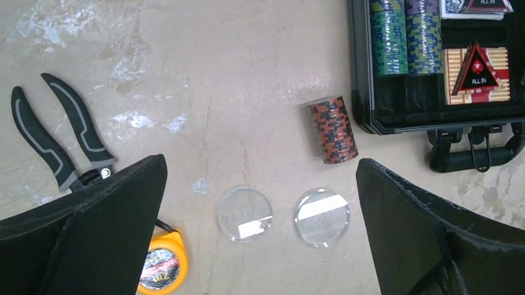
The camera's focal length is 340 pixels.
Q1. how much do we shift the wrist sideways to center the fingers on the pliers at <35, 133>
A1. 22 cm to the left.

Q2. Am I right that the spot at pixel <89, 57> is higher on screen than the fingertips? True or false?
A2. True.

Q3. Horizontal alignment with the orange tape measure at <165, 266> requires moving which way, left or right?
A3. Left.

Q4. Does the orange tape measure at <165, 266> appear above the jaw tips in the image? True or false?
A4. False.

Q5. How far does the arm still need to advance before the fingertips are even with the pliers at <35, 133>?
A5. About 11 cm.

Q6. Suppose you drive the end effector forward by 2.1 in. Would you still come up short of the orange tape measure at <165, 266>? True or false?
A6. False.

